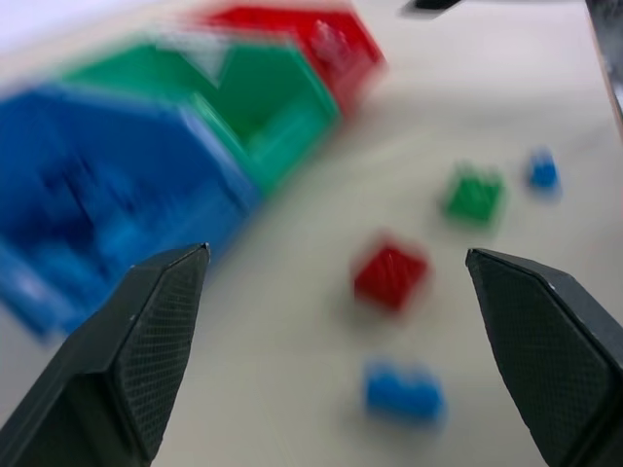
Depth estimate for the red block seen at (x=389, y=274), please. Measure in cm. 19.8cm
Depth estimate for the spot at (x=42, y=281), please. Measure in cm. 15.9cm
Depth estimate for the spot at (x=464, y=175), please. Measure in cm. 26.1cm
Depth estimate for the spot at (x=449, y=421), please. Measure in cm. 14.8cm
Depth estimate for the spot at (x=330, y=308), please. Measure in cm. 20.1cm
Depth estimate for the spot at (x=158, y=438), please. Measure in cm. 6.9cm
